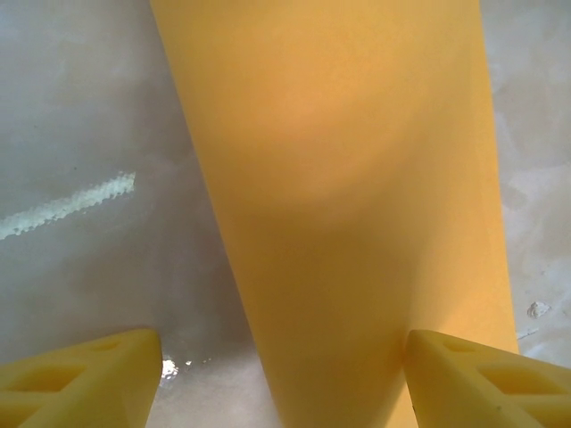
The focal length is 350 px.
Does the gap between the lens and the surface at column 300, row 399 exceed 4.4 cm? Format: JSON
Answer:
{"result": true}
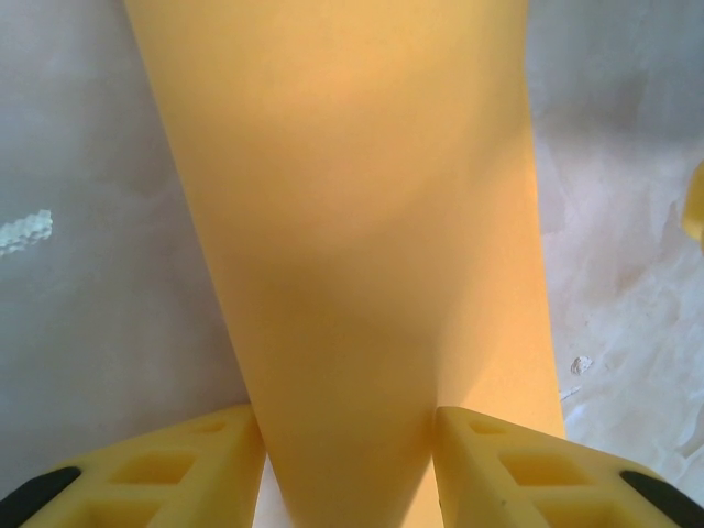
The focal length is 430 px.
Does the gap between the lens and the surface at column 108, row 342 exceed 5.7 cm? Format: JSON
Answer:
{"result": true}
